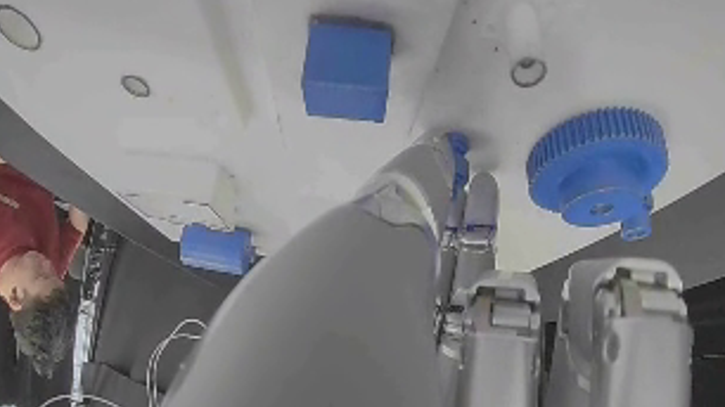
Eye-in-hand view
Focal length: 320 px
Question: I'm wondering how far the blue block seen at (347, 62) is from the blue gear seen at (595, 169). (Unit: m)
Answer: 0.097 metres.

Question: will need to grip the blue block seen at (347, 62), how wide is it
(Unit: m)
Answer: 0.021 metres.

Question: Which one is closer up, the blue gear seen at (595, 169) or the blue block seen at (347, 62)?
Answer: The blue block.

